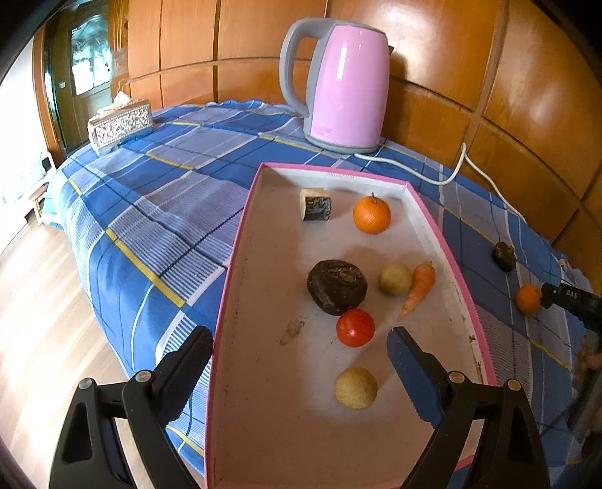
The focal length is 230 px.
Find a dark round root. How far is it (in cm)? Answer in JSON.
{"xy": [336, 286], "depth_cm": 15.4}
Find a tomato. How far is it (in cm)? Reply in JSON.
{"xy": [354, 327], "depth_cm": 13.7}
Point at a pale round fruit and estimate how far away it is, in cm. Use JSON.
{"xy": [394, 278], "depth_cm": 17.0}
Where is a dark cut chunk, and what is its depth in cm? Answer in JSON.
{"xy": [316, 204], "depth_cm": 20.9}
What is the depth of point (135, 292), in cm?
16.5
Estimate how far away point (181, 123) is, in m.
0.466
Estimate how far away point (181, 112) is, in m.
0.544
